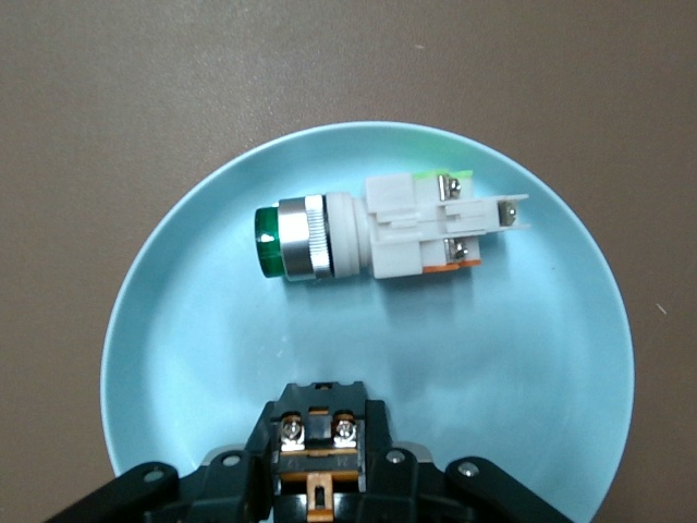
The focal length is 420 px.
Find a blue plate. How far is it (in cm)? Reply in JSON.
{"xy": [499, 360], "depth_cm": 16.0}
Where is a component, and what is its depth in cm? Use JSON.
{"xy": [417, 223], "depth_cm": 12.2}
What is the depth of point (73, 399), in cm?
15.8
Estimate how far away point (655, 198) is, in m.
0.163
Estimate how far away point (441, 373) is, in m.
0.160
